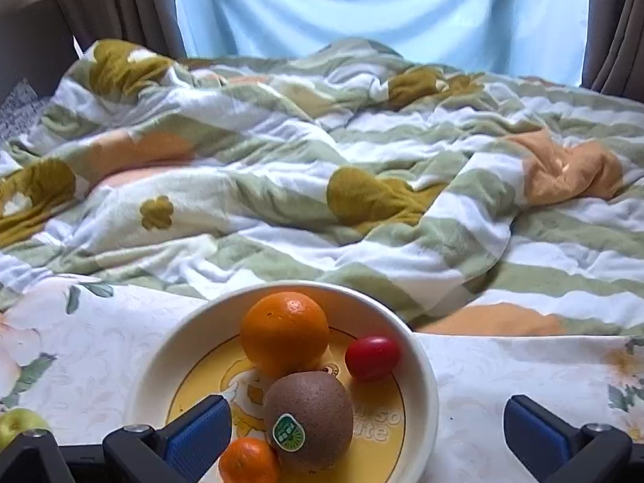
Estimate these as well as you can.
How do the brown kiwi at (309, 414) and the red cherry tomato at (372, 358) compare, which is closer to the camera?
The brown kiwi

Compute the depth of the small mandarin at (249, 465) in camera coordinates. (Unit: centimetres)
24.7 cm

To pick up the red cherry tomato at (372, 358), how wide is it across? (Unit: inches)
1.4 in

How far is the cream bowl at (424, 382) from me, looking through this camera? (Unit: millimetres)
276 mm

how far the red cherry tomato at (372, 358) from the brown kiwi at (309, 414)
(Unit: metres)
0.060 m

